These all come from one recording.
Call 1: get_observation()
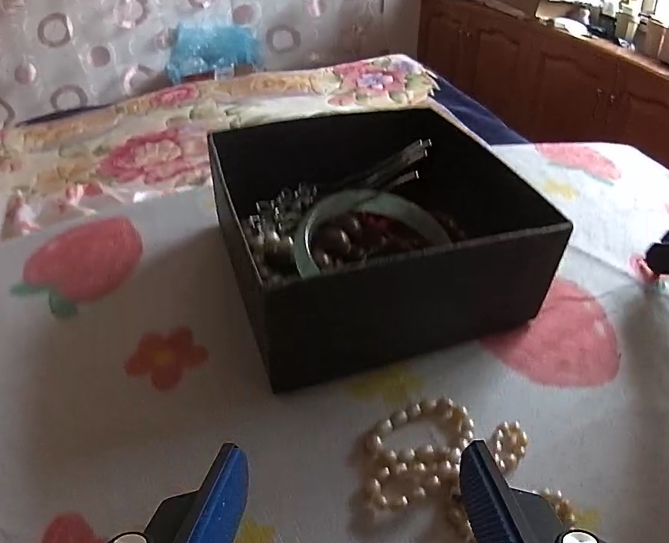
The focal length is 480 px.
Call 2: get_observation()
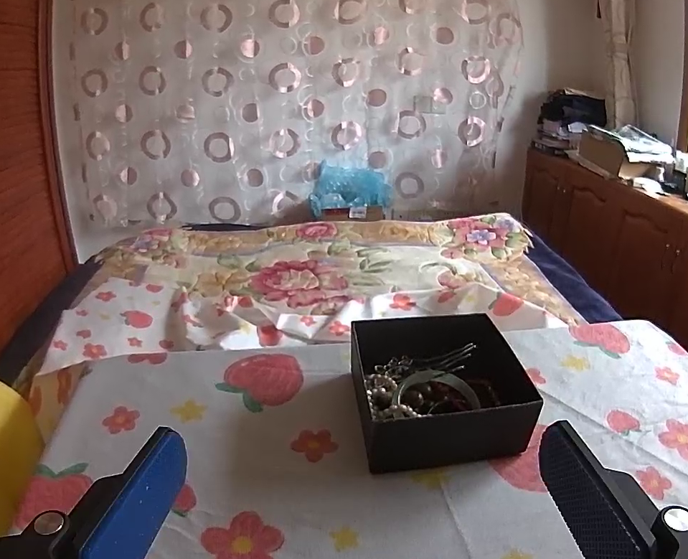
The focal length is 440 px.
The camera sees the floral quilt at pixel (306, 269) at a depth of 127.6 centimeters.
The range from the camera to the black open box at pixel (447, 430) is 28.3 centimeters.
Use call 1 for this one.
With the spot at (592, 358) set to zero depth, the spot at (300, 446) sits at -3.3 centimeters.
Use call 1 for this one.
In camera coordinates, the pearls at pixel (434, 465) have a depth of 15.0 centimeters.
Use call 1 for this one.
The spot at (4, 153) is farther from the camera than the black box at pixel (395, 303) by 81.6 centimeters.
